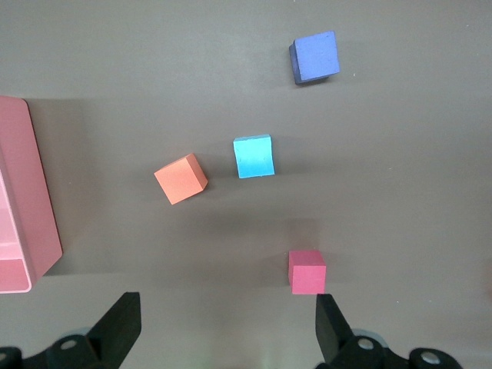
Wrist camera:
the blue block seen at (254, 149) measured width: 56 mm
